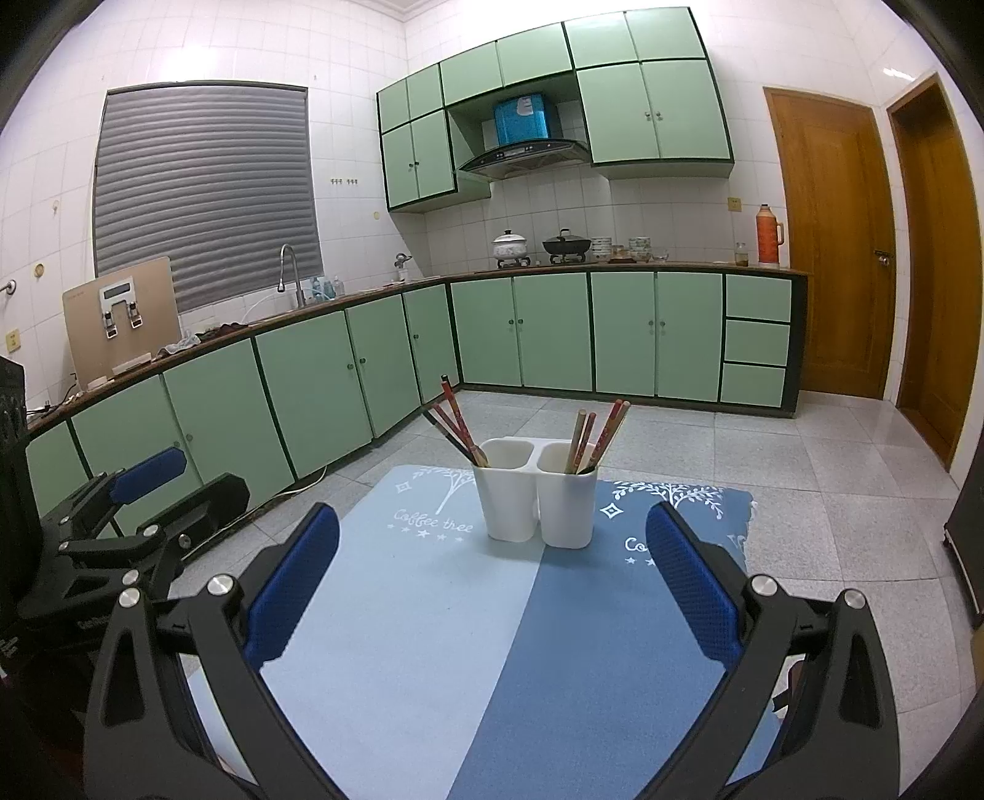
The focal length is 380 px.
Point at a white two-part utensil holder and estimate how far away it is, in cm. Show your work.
Position in the image: (524, 471)
Endpoints: (476, 486), (594, 496)
Apparent size = sqrt((594 - 476)^2 + (496 - 486)^2) = 118 px
Actual size ≈ 14.2 cm
Distance from the camera = focal length * actual size / apparent size = 380 * 14.2 / 118 = 45.7 cm
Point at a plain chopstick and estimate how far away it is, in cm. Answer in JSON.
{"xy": [569, 465], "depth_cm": 39.3}
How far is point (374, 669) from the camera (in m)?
0.303
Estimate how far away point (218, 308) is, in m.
1.559
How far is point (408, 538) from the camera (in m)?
0.504
